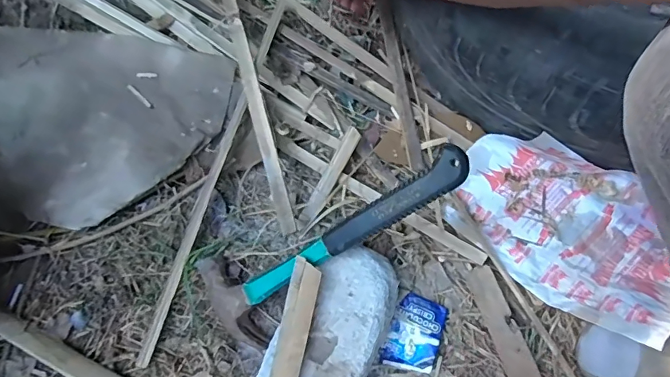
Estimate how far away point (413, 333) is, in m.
0.525
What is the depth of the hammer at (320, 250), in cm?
47.5
